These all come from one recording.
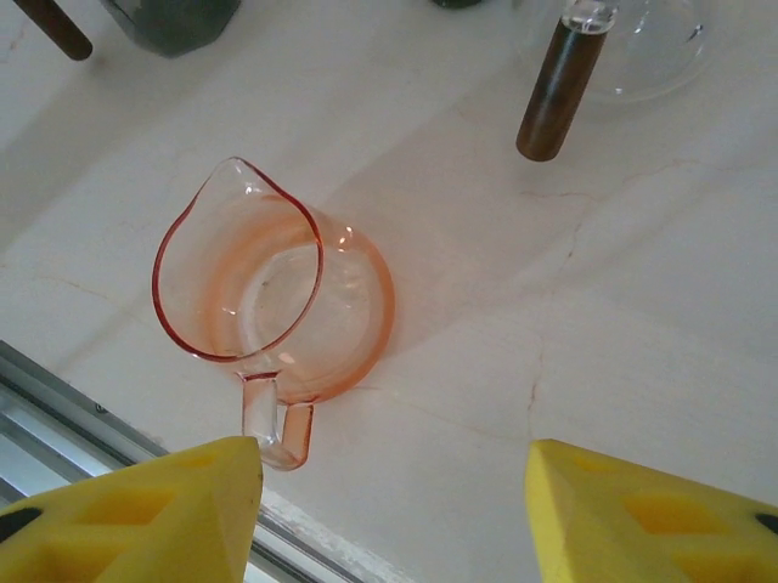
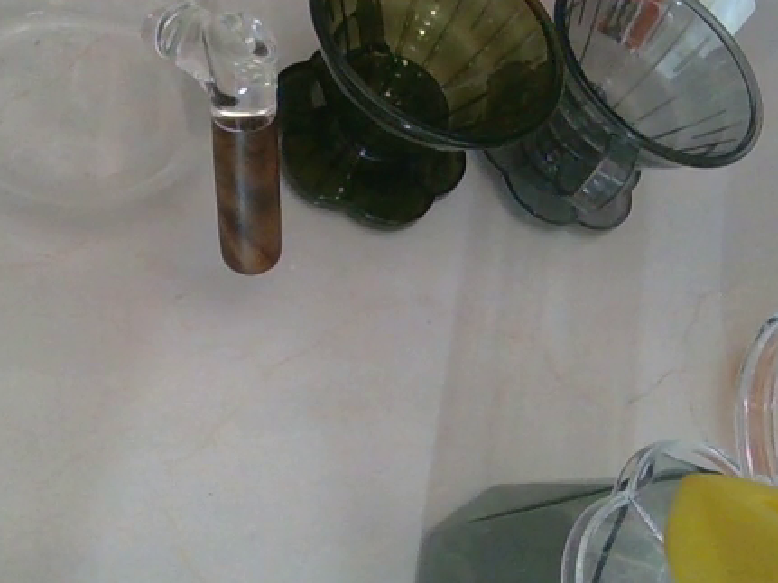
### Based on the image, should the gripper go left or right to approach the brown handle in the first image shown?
right

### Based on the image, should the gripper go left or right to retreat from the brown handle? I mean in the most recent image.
right

